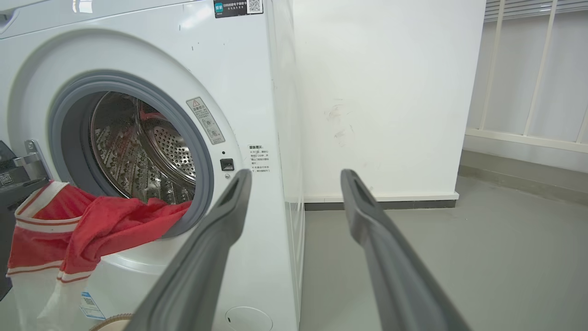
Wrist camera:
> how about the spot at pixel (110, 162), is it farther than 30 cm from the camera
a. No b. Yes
b.
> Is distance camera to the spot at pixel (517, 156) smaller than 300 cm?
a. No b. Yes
b.
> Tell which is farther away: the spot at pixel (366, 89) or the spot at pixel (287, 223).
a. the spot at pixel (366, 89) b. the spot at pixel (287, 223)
a.
